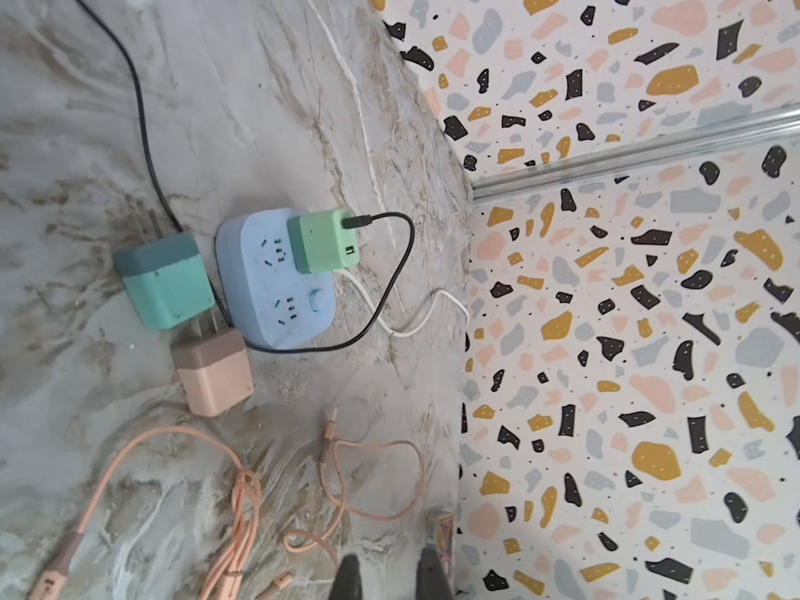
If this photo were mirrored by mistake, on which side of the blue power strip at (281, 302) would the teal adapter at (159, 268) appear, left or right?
Right.
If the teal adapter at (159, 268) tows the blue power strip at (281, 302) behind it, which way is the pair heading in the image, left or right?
Left.
